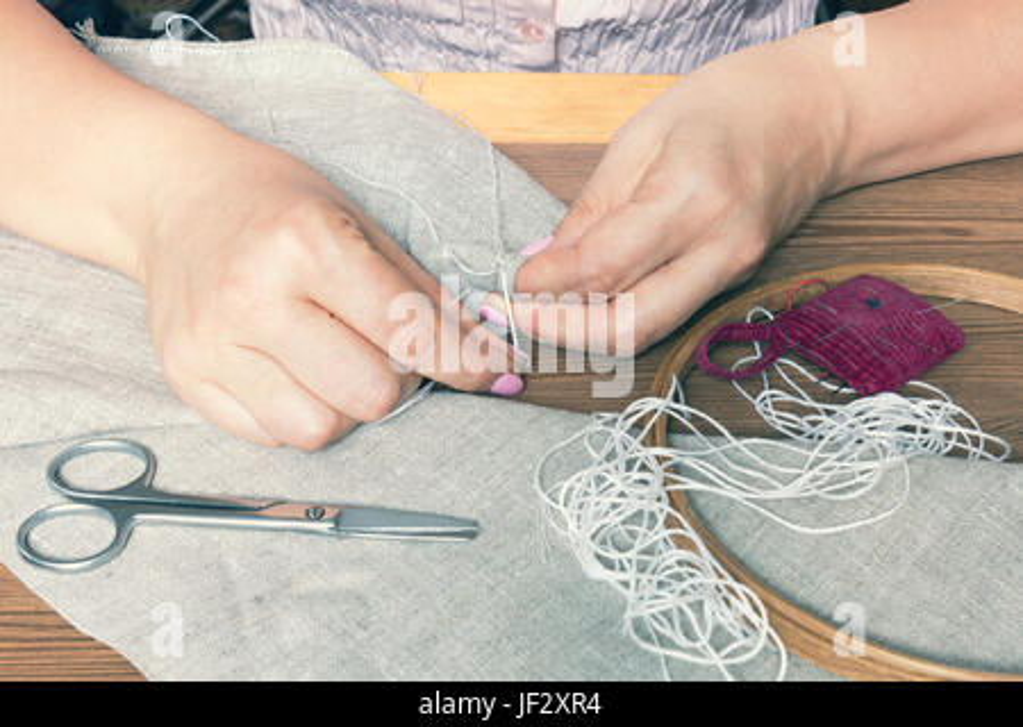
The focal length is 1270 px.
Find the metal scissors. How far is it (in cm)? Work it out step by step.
Pixel: (210, 512)
Endpoints: (37, 512), (478, 525)
Size in pixels = √((478 - 37)² + (525 - 512)²) = 441 px
True size ≈ 14.6 cm
Depth = focal length × true size / size in pixels = 1270 × 14.6 / 441 = 42.0 cm
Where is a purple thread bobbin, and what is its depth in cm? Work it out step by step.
Pixel: (849, 337)
Endpoints: (701, 344), (962, 332)
Size in pixels = √((962 - 701)² + (344 - 332)²) = 261 px
True size ≈ 10.0 cm
Depth = focal length × true size / size in pixels = 1270 × 10.0 / 261 = 48.7 cm
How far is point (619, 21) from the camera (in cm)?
60.9
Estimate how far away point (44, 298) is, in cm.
49.9
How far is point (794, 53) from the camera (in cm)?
55.8
